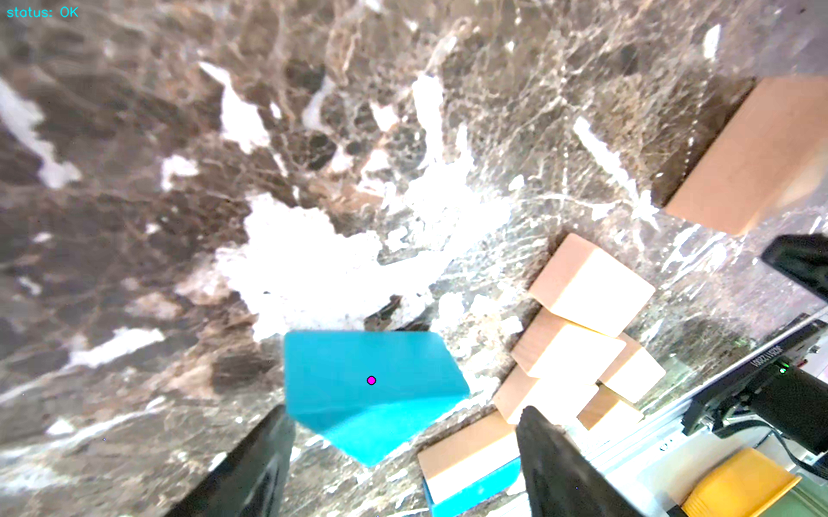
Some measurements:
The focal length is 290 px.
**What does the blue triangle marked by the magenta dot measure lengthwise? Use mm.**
54 mm.

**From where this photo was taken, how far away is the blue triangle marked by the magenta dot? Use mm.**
86 mm.

